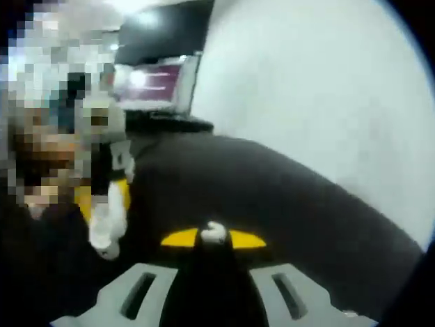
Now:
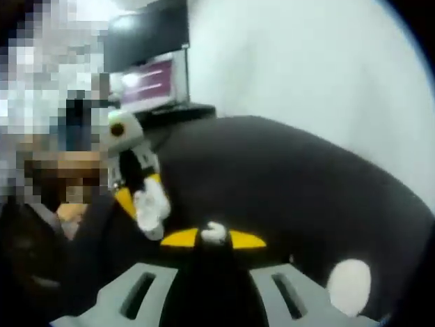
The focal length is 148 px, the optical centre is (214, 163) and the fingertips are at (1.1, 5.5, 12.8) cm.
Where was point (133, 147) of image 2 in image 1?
[111, 143]
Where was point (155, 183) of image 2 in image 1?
[118, 192]
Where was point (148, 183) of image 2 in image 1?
[111, 189]
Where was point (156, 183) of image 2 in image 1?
[119, 192]
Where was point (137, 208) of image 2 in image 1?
[93, 217]
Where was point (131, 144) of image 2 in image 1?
[110, 139]
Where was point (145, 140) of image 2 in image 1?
[127, 139]
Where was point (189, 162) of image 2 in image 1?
[171, 173]
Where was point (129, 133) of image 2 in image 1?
[110, 126]
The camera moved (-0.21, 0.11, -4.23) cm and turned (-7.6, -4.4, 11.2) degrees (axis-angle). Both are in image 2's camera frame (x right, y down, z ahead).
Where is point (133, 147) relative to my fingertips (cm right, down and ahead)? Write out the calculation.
In image 1: (111, 143)
Lens distortion: too large to triangulate
Depth by eye ≈ 22.3 cm
Right of the camera ≈ -13.7 cm
Down from the camera ≈ -2.8 cm
Offset = (right, down, depth) − fingertips = (-13.7, -2.8, 22.3) − (1.1, 5.5, 12.8) = (-14.8, -8.3, 9.5) cm
Is that point where the fingertips would close? no
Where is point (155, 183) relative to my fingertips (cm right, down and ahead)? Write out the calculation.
In image 1: (118, 192)
Lens distortion: too large to triangulate
Depth by eye ≈ 14.9 cm
Right of the camera ≈ -6.3 cm
Down from the camera ≈ 2.1 cm
Offset = (right, down, depth) − fingertips = (-6.3, 2.1, 14.9) − (1.1, 5.5, 12.8) = (-7.4, -3.4, 2.1) cm
Is that point where the fingertips would close? no
